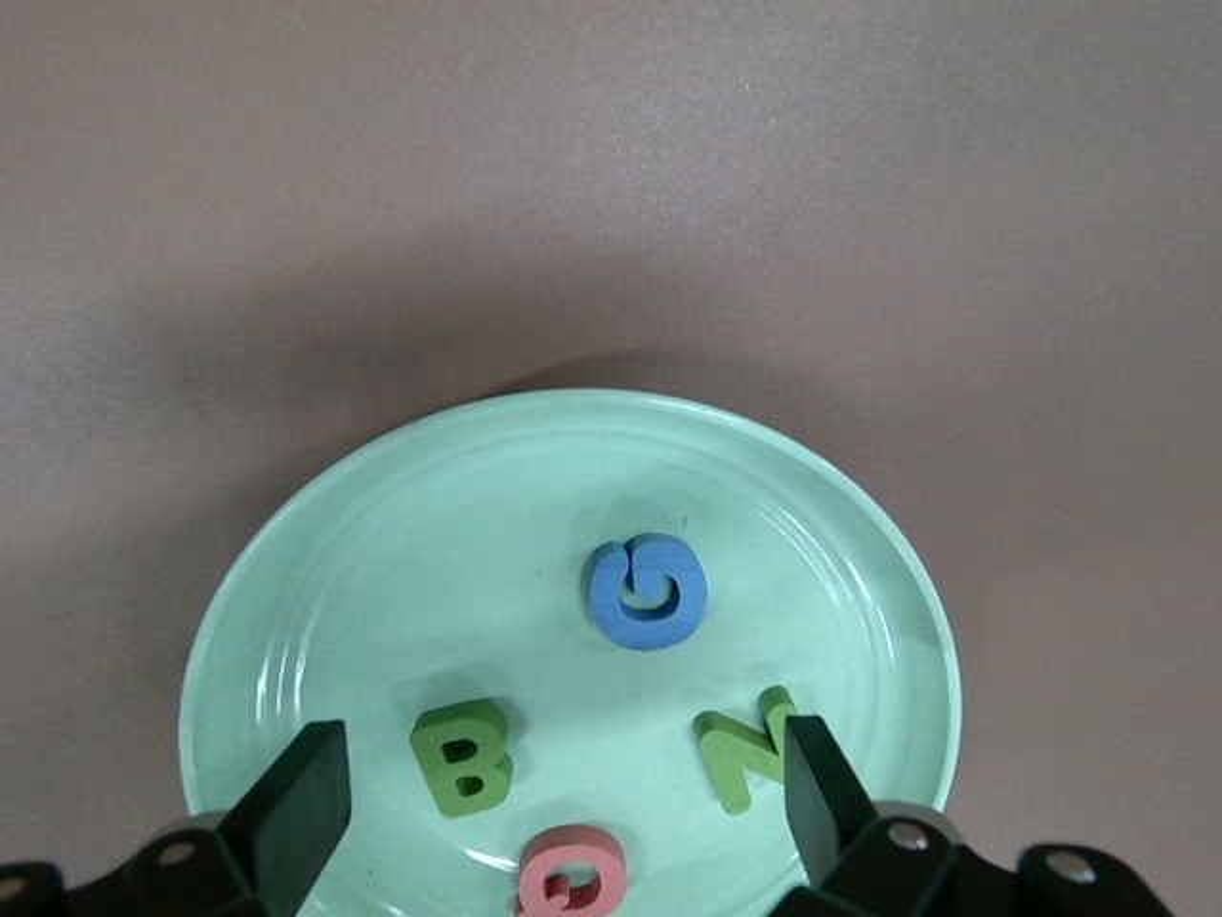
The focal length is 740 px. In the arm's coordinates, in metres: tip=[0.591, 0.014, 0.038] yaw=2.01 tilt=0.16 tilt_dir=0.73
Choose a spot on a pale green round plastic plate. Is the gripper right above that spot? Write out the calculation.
Pale green round plastic plate: pixel (409, 587)
Where the gripper would land: (567, 638)
Gap right in the picture ≈ -0.040 m
Gap up in the picture ≈ 0.018 m
Picture right, in the arm's axes = (cos(yaw), sin(yaw)) = (cos(2.01), sin(2.01)) = (-0.425, 0.905)
Picture up, in the arm's axes = (-sin(yaw), cos(yaw)) = (-0.905, -0.425)
Move = gap right × picture right + gap up × picture up = -0.040 × (-0.425, 0.905) + 0.018 × (-0.905, -0.425) = (0.001, -0.044) m
New position = tip + move = (0.591, 0.014) + (0.001, -0.044) = (0.592, -0.030) m
Length of the move = √(0.001² + (-0.044)²) = 0.044 m
Lined up (within 0.02 m)? 0.044 ≥ 0.02, so no
